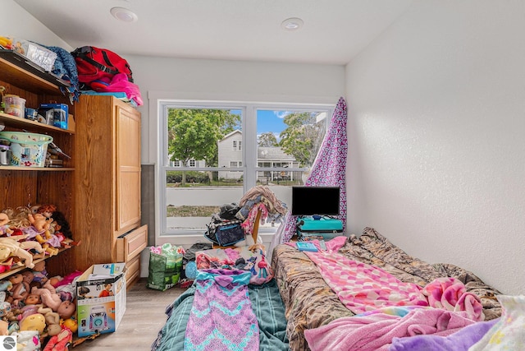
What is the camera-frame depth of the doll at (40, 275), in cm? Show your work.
Opposite edges: (41, 260), (40, 286)
True span across the line of sight: about 20.7 cm
Span in the image = sqrt((41 - 40)^2 + (286 - 260)^2) = 26 px
Focal length: about 280 px
Distance from the camera = focal length * true span / span in the image = 280 * 20.7 / 26 = 222.9 cm
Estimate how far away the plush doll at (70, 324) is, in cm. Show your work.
Opposite edges: (60, 324), (77, 324)
True span across the line of sight: about 12.7 cm
Span in the image = 77 - 60 = 17 px
Distance from the camera = focal length * true span / span in the image = 280 * 12.7 / 17 = 209.2 cm
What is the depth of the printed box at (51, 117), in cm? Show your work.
Opposite edges: (37, 114), (68, 114)
True span across the line of sight: about 25.4 cm
Span in the image = 68 - 37 = 31 px
Distance from the camera = focal length * true span / span in the image = 280 * 25.4 / 31 = 229.4 cm
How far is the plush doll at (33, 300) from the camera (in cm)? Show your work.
Opposite edges: (24, 300), (41, 300)
True span across the line of sight: about 12.3 cm
Span in the image = 41 - 24 = 17 px
Distance from the camera = focal length * true span / span in the image = 280 * 12.3 / 17 = 202.6 cm
